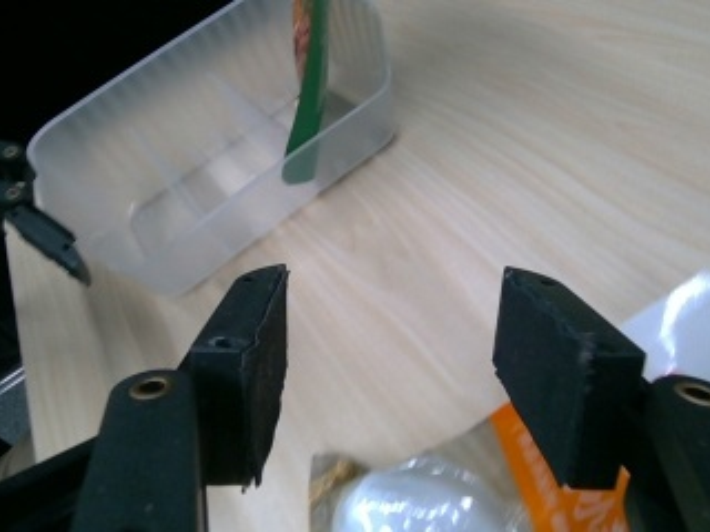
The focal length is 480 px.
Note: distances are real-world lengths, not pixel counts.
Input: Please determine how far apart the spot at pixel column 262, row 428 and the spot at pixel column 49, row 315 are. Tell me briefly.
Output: Just about 0.37 m.
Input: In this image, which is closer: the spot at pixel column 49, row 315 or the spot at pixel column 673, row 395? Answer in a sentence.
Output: The closer one is the spot at pixel column 673, row 395.
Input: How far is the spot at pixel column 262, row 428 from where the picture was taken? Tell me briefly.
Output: Depth: 0.08 m.
